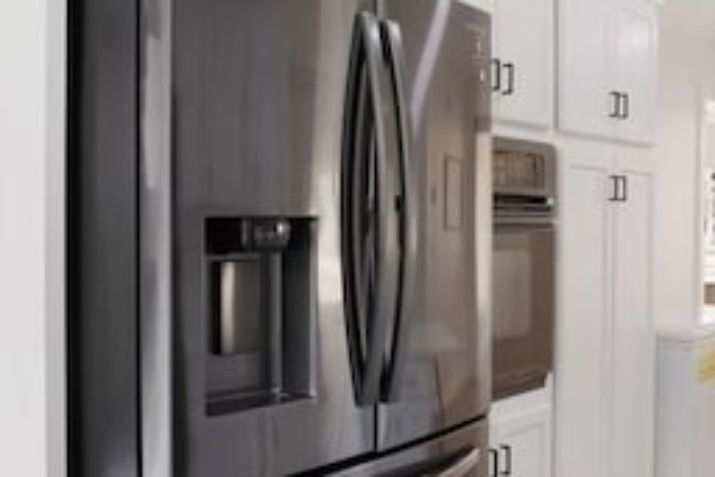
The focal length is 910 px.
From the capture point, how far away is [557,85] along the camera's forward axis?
2986 millimetres

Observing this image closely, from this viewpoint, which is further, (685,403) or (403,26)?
(685,403)

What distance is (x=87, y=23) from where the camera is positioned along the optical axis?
160 cm

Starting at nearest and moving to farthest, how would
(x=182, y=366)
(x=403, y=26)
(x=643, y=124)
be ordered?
(x=182, y=366)
(x=403, y=26)
(x=643, y=124)

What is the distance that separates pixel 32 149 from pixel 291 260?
1.66ft

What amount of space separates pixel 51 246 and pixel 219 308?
0.31 m

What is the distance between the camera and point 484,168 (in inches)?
85.3

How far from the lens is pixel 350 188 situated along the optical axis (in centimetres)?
175

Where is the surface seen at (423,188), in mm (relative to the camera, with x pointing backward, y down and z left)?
(-1908, -105, -135)

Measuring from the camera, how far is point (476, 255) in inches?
83.1

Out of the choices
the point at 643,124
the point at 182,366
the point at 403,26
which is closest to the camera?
the point at 182,366

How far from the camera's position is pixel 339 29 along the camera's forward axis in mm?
1729

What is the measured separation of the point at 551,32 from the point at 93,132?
1827 millimetres

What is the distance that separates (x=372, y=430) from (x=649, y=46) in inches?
93.3

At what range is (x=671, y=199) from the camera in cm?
532

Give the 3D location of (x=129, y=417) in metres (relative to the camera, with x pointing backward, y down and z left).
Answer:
(-1.54, 0.30, 0.39)

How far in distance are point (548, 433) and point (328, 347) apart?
1.48 m

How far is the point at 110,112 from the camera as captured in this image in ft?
5.15

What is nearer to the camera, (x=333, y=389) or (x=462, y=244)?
(x=333, y=389)

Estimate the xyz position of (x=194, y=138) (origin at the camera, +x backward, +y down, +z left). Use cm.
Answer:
(-151, -17, 27)

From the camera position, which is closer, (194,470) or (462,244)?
(194,470)

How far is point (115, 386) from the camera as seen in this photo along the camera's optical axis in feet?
5.13

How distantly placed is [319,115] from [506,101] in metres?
1.15
